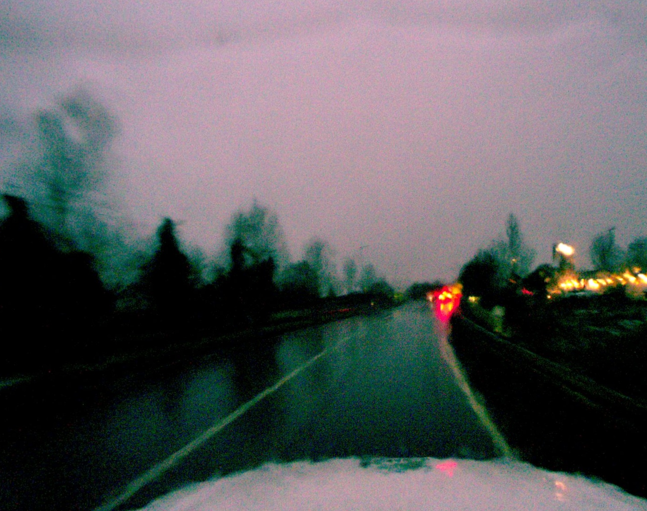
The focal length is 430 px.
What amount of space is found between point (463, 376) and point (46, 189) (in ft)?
39.7

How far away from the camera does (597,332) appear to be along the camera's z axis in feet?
56.0

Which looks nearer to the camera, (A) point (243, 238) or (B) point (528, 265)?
(B) point (528, 265)

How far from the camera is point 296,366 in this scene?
964 cm

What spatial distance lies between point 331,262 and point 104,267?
30.0m

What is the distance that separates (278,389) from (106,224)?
30.6 ft

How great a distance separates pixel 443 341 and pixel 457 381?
6500 millimetres

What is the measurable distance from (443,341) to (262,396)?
827 cm

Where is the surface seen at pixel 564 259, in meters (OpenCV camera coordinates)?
(34.48, 0.50, 57.44)

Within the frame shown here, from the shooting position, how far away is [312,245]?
43.4 m

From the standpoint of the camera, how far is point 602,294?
48.7 metres

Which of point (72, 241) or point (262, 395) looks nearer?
point (262, 395)

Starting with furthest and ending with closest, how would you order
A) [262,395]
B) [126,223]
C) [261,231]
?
1. [261,231]
2. [126,223]
3. [262,395]

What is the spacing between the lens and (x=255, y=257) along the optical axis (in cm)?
2781

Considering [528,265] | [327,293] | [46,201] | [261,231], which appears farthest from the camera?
[327,293]

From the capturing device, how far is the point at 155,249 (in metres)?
58.7

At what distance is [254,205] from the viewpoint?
28.5m

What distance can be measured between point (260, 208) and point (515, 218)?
1530 centimetres

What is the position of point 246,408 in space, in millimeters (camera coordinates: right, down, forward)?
(-1052, 2130, 6115)

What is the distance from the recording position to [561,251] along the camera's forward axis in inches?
2268

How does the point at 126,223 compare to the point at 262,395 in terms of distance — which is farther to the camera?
the point at 126,223

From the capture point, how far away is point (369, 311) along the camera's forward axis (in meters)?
52.1

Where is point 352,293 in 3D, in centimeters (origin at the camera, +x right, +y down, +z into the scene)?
(404, 495, 5657)
